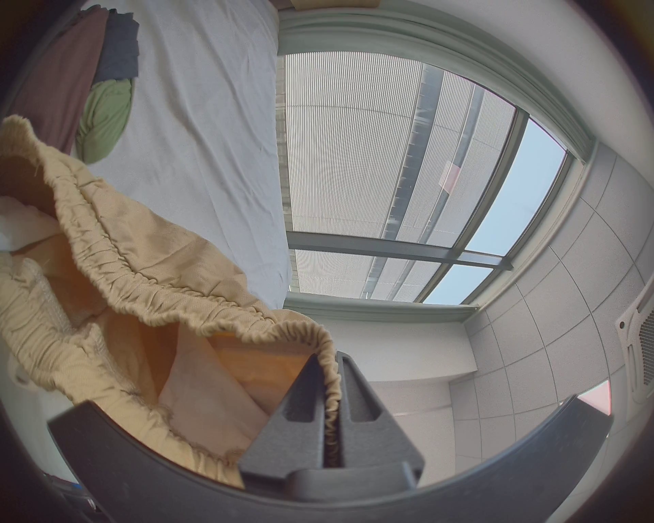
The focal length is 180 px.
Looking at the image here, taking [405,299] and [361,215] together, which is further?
[405,299]

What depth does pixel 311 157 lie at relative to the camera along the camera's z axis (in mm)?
1092

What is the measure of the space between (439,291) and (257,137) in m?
2.45

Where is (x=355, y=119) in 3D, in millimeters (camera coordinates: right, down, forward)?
(178, -867, 892)

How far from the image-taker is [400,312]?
207.8 cm

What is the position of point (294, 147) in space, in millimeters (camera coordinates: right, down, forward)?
(-209, -761, 1041)

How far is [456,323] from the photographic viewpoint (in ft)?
7.53

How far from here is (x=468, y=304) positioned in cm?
220.5

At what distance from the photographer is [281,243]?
129.2 centimetres

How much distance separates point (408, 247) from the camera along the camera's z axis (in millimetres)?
1565

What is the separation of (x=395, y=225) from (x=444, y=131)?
32.97 inches

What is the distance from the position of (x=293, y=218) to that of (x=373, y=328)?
5.628ft

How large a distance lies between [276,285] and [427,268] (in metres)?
1.54

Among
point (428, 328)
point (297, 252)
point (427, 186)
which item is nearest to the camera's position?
point (427, 186)

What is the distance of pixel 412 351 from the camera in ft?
6.64

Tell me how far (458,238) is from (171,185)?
206.4 centimetres

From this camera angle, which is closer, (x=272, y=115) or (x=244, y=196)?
(x=244, y=196)

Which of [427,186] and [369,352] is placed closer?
[427,186]

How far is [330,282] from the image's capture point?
186.5 cm

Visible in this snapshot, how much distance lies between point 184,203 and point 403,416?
329.1cm

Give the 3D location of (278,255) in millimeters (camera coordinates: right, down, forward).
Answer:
(-335, -44, 1226)

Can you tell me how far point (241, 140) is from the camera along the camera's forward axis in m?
0.53

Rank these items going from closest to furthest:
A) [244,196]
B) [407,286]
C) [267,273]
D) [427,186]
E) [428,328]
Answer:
[244,196], [267,273], [427,186], [407,286], [428,328]
